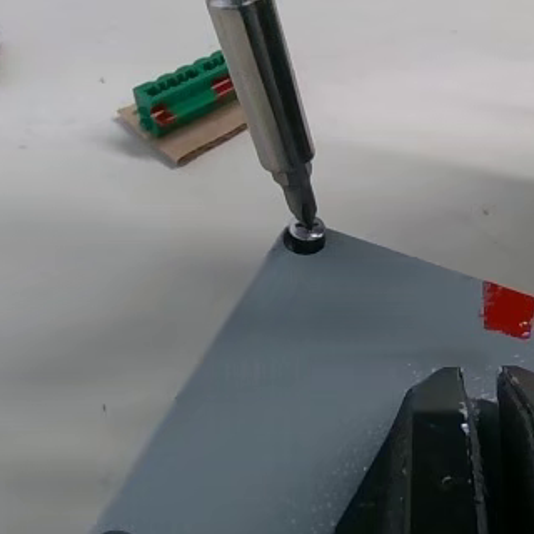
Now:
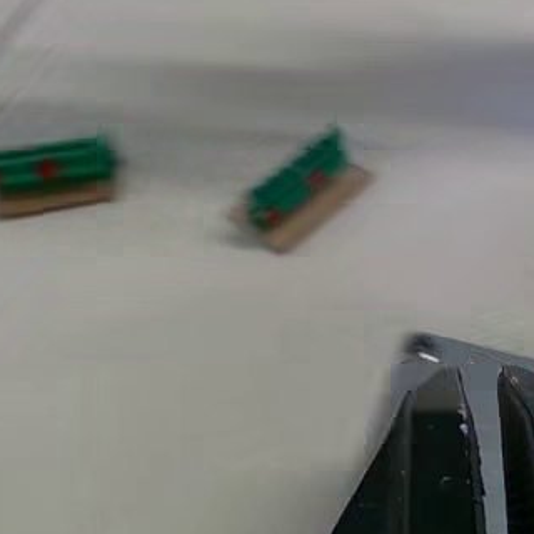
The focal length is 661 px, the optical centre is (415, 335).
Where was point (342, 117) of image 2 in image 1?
hidden
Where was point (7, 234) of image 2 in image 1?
out of view
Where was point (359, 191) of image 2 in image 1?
hidden
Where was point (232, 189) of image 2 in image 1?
[126, 88]
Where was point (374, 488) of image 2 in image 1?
on the gripper
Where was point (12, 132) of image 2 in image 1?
out of view
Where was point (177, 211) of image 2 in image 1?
[58, 105]
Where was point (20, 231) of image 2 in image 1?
out of view
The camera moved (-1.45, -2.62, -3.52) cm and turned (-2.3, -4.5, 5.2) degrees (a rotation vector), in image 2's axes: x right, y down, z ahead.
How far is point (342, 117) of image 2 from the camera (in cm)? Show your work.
In image 1: hidden, so can't triangulate
Depth ~ 29.4 cm
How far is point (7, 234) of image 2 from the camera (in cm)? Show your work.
In image 1: out of view, so can't triangulate
Depth ~ 24.7 cm
